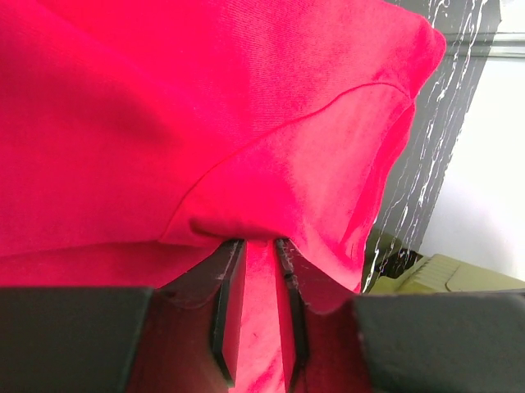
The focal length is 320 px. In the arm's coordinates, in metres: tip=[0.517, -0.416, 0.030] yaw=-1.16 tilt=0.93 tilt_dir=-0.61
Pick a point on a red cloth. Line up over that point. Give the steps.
Red cloth: pixel (170, 128)
Spot straight below the gripper: (259, 240)
Offset right in the picture ~ -0.040 m
Offset up in the picture ~ 0.058 m
Picture right, in the arm's axes = (cos(yaw), sin(yaw)) = (cos(-1.16), sin(-1.16)) = (0.399, -0.917)
Picture up, in the arm's axes = (-sin(yaw), cos(yaw)) = (0.917, 0.399)
Move = offset right * picture right + offset up * picture up = -0.040 * (0.399, -0.917) + 0.058 * (0.917, 0.399) = (0.037, 0.060) m
Target = tip + move = (0.517, -0.416) + (0.037, 0.060) = (0.554, -0.356) m
Length of the move = sqrt(0.037**2 + 0.060**2) = 0.070 m
Lined up before moving (within 0.02 m)? 0.070 >= 0.02, so no
